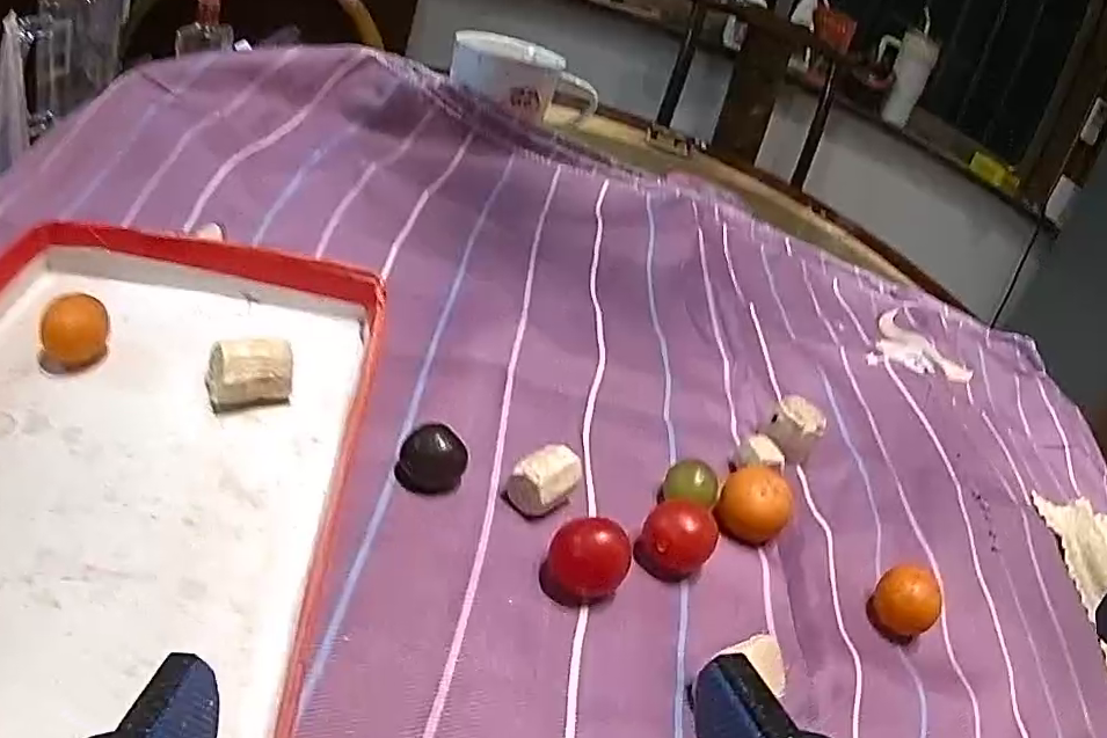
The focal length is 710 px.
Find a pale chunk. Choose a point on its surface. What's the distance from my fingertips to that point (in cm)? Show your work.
Where the fingertips would meet: at (456, 653), depth ≈ 13.1 cm
Pale chunk: at (250, 373), depth ≈ 29.0 cm
Ahead = object depth - fingertip depth = 29.0 - 13.1 = 15.9 cm
Right of the fingertips ≈ -8.7 cm
Down from the fingertips ≈ -7.4 cm
Distance = √(ahead² + right² + down²) = √(15.9² + (-8.7)² + (-7.4)²) = 19.6 cm
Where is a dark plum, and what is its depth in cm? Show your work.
Location: (430, 457)
Opposite edges: (420, 495), (444, 425)
Apparent size = √((444 - 420)² + (495 - 425)²) = 74 px
True size ≈ 3.0 cm
Distance from the camera = focal length · true size / apparent size = 710 · 3.0 / 74 = 28.8 cm
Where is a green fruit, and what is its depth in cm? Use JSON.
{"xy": [691, 480], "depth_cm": 30.9}
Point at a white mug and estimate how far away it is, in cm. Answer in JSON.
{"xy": [515, 74], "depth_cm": 54.2}
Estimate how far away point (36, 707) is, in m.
0.19
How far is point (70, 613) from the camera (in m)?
0.21
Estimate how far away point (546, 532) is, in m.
0.29
